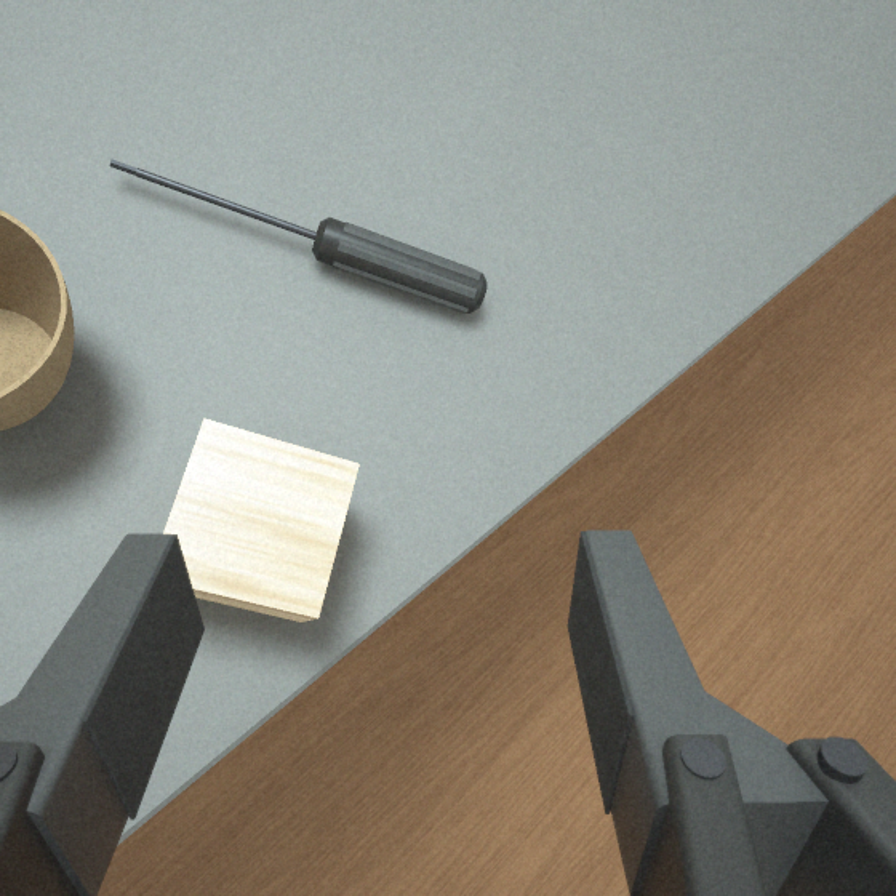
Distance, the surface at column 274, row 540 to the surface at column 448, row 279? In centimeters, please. 13.9 cm
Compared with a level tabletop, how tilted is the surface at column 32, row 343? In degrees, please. 0°
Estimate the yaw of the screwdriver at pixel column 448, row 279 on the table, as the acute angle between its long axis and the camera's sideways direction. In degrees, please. 12°
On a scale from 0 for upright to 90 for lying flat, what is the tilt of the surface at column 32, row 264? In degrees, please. 9°
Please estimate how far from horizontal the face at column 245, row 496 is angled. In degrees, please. 0°
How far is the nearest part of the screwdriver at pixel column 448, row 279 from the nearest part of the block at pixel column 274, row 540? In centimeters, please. 9.1 cm
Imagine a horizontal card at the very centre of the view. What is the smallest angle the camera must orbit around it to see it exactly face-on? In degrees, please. 23°
